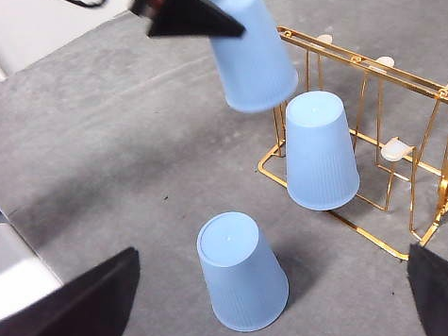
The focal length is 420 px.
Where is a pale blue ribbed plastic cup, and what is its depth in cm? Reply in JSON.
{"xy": [245, 279], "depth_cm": 36.7}
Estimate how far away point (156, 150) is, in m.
0.617
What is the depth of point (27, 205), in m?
0.582
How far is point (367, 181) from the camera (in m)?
0.526
